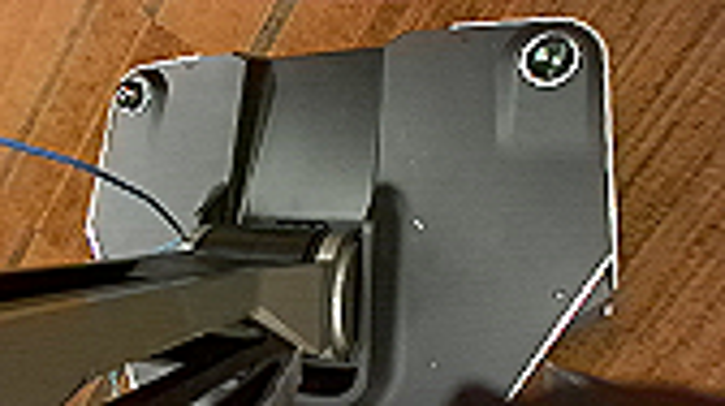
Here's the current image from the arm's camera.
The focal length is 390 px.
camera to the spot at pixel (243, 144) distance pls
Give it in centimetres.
Maybe 50.7 centimetres.
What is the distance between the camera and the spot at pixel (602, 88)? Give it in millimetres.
Depth: 372 millimetres.
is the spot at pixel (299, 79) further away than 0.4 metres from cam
Yes
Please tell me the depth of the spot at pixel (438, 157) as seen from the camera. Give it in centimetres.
Estimated at 40.7 centimetres.
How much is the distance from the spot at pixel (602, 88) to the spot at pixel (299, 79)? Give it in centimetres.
Looks like 35.0 centimetres.
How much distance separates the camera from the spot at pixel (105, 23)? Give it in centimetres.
93.6 centimetres.
